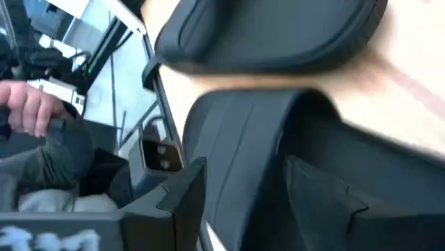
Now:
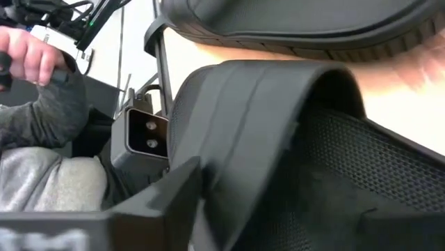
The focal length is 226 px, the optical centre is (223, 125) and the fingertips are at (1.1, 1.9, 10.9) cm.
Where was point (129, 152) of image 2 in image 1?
[146, 173]
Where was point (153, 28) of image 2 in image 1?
[149, 67]
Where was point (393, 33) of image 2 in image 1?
[339, 47]
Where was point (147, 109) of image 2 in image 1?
[155, 138]
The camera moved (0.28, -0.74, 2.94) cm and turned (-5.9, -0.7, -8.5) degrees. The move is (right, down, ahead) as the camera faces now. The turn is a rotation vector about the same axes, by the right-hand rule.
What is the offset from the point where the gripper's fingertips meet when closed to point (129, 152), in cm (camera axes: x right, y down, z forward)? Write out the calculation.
In image 1: (146, 173)
Lens distortion: small
Without the rotation = (146, 173) rotated by (5.9, 0.7, 8.5) degrees = (146, 138)
Disparity in x = 146 − 129 = 17 px
Pixels from centre = 146 − 223 = -77 px
Depth = (focal length × move right − pixels from centre × move ahead) ÷ disparity = (226 × 0.28 − (-77) × 2.94) ÷ 17 = (63.28 − (-226.38)) ÷ 17 = 289.66 ÷ 17 = 17.0 cm
Right of the camera = (x − centre x) × depth ÷ focal length = (129 − 223) × 17.0 ÷ 226 = -7.1 cm
Down from the camera = (y − centre y) × depth ÷ focal length = (152 − 125) × 17.0 ÷ 226 = 2.0 cm
Offset = (right, down, depth) − fingertips = (-7.1, 2.0, 17.0) − (1.1, 1.9, 10.9) = (-8.2, 0.1, 6.1) cm
Between the fingers? no
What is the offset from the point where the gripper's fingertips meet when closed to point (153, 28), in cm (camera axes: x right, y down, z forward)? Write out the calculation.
In image 1: (149, 67)
Lens distortion: small
Without the rotation = (149, 67) rotated by (5.9, 0.7, 8.5) degrees = (161, 31)
Disparity in x = 161 − 153 = 8 px, too small to triangulate
Depth by eye ≈ 29.7 cm
Right of the camera = (x − centre x) × depth ÷ focal length = (153 − 223) × 29.7 ÷ 226 = -9.2 cm
Down from the camera = (y − centre y) × depth ÷ focal length = (28 − 125) × 29.7 ÷ 226 = -12.7 cm
Offset = (right, down, depth) − fingertips = (-9.2, -12.7, 29.7) − (1.1, 1.9, 10.9) = (-10.3, -14.6, 18.8) cm
Between the fingers? no
